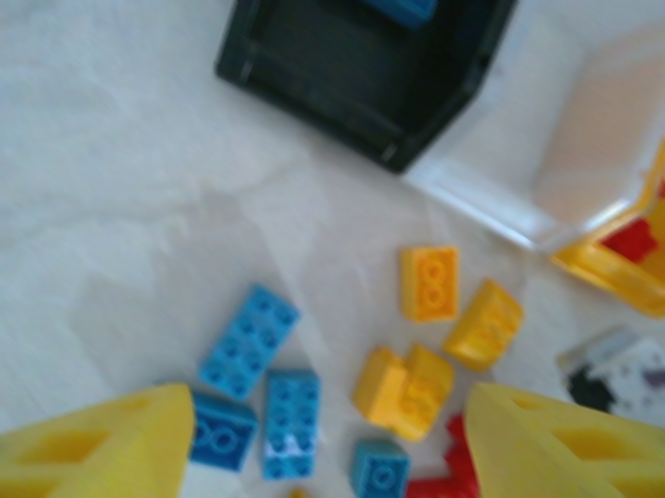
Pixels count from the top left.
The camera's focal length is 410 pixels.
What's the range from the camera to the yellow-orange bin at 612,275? around 28.6 centimeters
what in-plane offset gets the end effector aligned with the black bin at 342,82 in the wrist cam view right: 1.0 centimeters, up: 5.5 centimeters
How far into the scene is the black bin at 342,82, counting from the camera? around 25.9 centimeters
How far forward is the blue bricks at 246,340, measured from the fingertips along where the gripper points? around 12.2 centimeters
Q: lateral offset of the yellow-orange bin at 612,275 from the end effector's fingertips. right: 20.2 centimeters
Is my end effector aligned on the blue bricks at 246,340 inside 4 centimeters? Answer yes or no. no
